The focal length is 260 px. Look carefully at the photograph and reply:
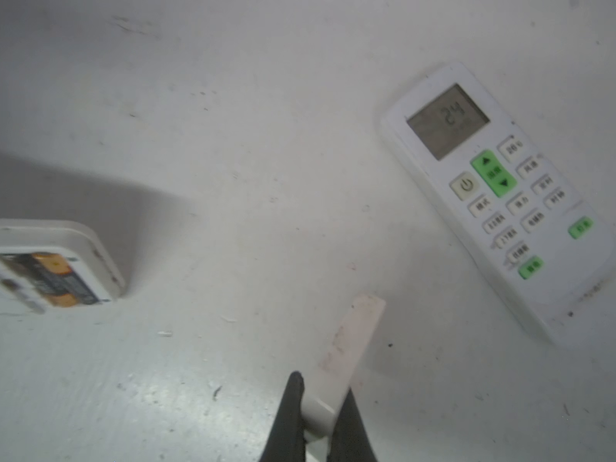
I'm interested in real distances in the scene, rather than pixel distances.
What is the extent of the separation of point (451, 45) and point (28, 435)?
0.324 metres

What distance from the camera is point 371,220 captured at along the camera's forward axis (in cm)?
14.6

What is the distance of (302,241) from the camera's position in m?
0.146

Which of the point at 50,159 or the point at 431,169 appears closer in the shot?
the point at 431,169

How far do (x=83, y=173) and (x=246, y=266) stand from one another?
121 mm

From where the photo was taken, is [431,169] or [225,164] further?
[225,164]

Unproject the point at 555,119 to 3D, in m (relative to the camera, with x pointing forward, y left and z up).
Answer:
(0.152, -0.143, 0.061)

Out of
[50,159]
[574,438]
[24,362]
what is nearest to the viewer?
[574,438]

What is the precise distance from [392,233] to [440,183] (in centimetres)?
3.5

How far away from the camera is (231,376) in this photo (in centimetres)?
13.5

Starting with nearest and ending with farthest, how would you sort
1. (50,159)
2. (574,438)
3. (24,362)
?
1. (574,438)
2. (24,362)
3. (50,159)

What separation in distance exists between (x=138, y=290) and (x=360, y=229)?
13.2 cm

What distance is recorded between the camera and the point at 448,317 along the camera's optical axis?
0.133 m

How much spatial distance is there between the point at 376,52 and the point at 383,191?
8.8 cm

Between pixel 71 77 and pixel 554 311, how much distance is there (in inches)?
12.43

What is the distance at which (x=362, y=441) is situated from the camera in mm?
59

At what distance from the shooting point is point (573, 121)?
0.151 meters

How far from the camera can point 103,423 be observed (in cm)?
13.4

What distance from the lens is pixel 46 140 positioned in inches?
6.70

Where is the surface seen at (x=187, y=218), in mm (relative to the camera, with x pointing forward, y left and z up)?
(153, 71, 6)

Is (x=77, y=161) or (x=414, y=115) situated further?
(x=77, y=161)

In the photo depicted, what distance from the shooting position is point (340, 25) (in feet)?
0.572

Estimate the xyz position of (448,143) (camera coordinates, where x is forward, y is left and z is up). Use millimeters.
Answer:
(142, -76, 44)
